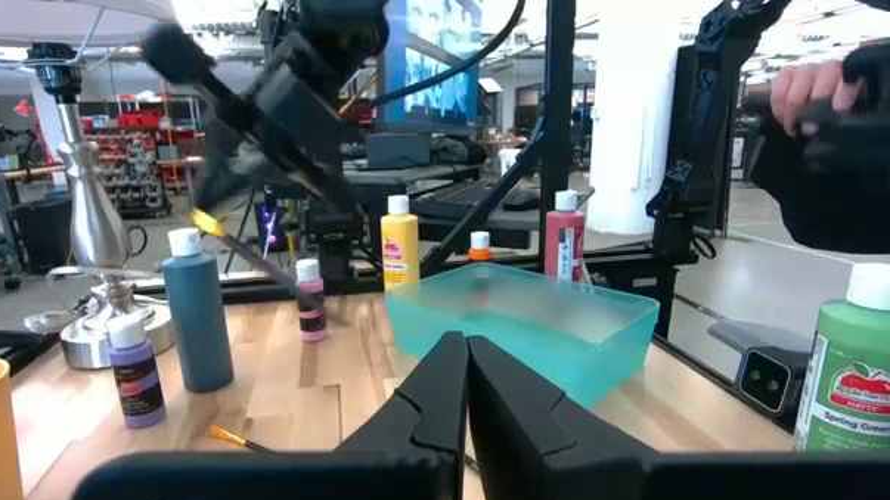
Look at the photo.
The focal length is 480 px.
1. Estimate the straight-line distance from the gripper tips to the teal bottle near (189, 270). I need it in centimeters. Number only.
41.8
2. In the gripper's frame, what is the left/right and up/down move toward the purple bottle near (140, 381) (centimeters)? Number only. Count right and down as positive.
[-26.6, 18.7]
3. find the forward offset of the purple bottle near (140, 381) from the fingertips along the gripper's axis
I need it in centimeters. Number only.
27.3
